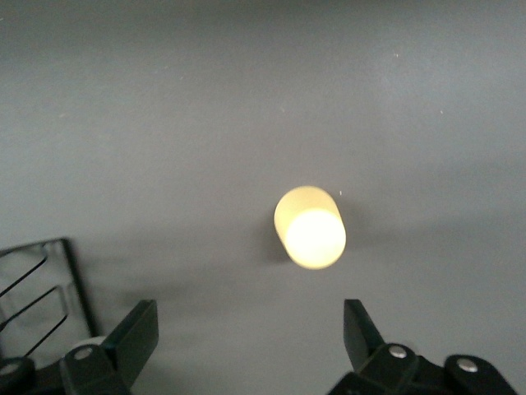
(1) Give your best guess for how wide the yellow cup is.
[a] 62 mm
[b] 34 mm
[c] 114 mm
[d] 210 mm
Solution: [a] 62 mm
